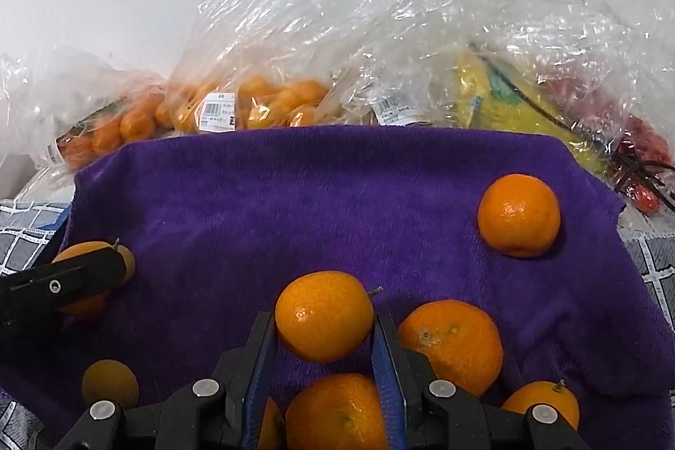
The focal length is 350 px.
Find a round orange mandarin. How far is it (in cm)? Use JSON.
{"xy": [323, 316], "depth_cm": 10.5}
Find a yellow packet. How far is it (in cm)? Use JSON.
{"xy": [498, 99], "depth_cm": 21.0}
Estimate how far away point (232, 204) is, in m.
0.223
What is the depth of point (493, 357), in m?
0.102
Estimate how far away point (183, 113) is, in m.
0.313
